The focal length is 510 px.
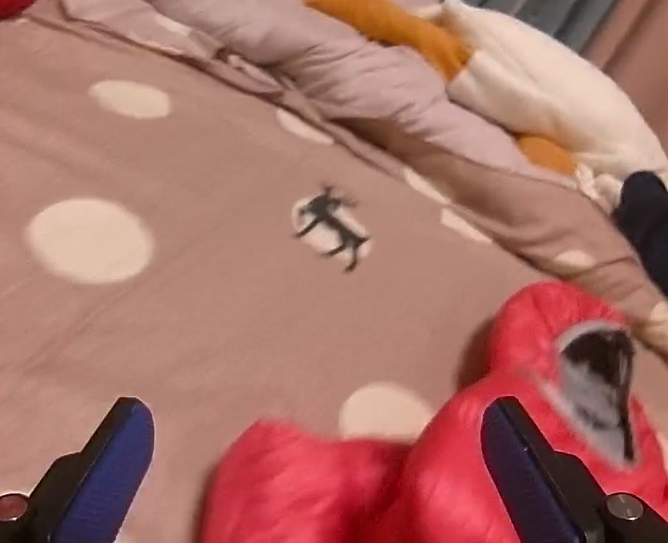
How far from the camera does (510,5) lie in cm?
112.2

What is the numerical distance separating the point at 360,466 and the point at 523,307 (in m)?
0.206

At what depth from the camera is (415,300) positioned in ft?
1.210

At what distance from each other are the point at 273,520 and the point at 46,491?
0.093 meters

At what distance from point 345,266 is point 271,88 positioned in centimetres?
25.8

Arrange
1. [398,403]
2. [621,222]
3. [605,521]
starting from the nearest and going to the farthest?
[605,521], [398,403], [621,222]

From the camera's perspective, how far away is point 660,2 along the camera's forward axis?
98.8 cm

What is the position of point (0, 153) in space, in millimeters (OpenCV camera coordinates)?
(-197, -70, 251)

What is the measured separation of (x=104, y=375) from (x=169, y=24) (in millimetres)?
475

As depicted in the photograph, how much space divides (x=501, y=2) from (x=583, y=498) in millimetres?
1328

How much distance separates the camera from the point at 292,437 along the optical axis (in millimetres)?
177

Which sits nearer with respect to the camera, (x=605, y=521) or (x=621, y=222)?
(x=605, y=521)

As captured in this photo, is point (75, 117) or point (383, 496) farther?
point (75, 117)

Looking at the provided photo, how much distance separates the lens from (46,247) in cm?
22.6

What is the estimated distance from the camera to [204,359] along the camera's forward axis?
0.764ft

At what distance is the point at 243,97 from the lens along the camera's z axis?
47.9 cm

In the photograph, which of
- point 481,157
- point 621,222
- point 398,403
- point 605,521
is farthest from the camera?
point 621,222

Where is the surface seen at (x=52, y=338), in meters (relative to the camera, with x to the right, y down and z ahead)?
(-0.120, 0.029, 0.194)

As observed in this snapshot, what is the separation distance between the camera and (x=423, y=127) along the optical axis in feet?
1.695

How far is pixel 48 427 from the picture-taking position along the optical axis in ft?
0.543

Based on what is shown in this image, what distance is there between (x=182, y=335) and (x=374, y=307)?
0.142 m

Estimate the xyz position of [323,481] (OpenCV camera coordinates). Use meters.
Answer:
(-0.003, 0.073, 0.168)
